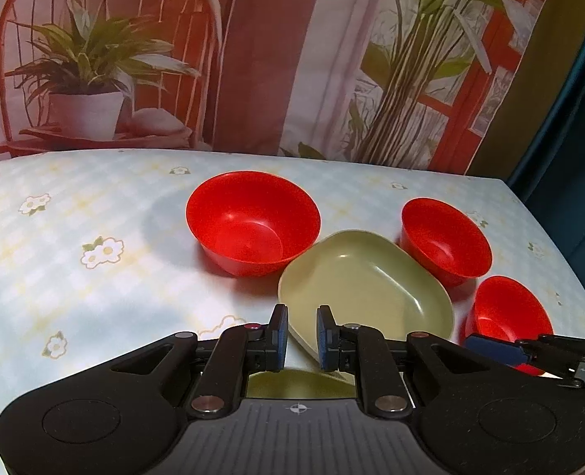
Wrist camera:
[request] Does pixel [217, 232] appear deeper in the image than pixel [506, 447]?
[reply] yes
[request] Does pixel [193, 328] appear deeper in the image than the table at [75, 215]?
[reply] no
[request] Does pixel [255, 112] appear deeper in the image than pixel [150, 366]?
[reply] yes
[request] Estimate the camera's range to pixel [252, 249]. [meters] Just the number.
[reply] 0.297
